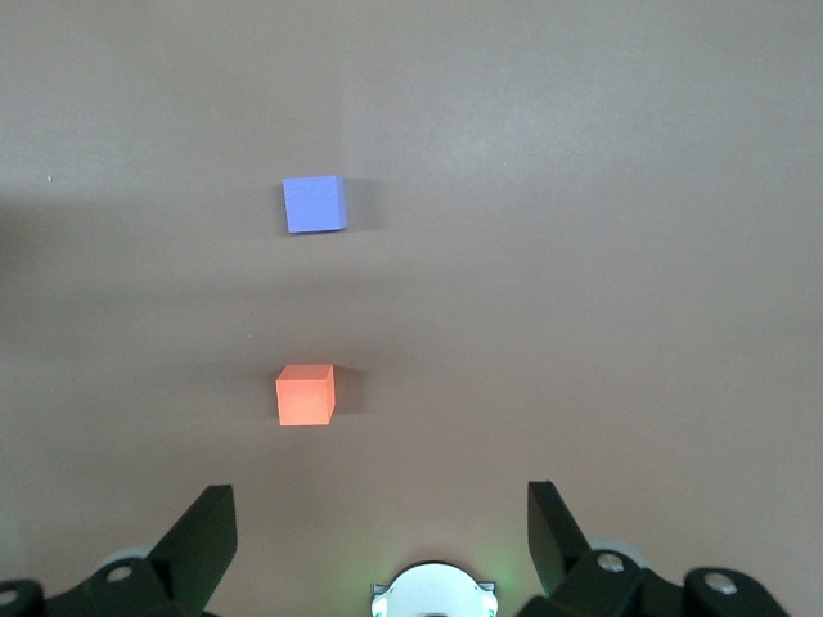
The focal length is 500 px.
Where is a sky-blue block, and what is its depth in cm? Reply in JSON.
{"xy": [315, 199], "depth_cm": 56.8}
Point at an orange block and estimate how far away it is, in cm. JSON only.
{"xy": [304, 384], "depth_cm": 61.7}
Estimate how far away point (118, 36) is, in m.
0.58
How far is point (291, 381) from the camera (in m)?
0.62
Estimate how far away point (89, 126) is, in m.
0.60
